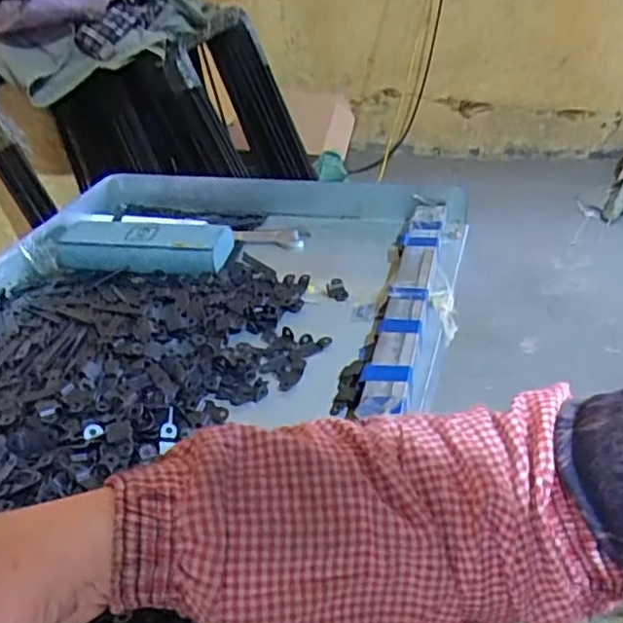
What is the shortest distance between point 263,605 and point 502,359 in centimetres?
150.7

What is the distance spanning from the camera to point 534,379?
1.716 m

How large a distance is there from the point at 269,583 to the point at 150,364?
25.8 cm

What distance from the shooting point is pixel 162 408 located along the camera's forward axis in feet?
1.448

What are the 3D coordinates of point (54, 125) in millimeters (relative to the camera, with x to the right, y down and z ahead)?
(-592, -426, 1602)

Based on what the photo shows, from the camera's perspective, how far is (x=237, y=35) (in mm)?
1651

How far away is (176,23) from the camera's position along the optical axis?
1444 mm

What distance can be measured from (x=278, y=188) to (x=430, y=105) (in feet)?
7.116

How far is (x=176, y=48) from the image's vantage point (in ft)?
4.774

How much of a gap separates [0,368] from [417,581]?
1.217 ft

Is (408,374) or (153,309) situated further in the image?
(153,309)

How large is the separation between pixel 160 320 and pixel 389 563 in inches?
12.64

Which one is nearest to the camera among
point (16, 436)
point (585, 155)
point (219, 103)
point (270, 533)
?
point (270, 533)

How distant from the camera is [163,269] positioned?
0.633 m

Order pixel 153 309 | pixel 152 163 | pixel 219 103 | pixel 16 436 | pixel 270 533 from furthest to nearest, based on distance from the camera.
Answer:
pixel 219 103, pixel 152 163, pixel 153 309, pixel 16 436, pixel 270 533

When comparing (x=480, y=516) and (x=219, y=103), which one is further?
(x=219, y=103)

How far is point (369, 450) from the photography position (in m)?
0.306

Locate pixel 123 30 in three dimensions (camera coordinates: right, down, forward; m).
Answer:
(-0.365, -0.544, 1.361)

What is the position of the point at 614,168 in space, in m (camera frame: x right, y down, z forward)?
(1.159, -0.538, 2.515)

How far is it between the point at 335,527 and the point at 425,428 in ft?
0.241

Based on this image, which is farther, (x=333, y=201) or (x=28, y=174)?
(x=28, y=174)

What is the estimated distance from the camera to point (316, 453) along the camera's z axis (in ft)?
0.959

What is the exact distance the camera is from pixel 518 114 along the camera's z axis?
2.757 metres
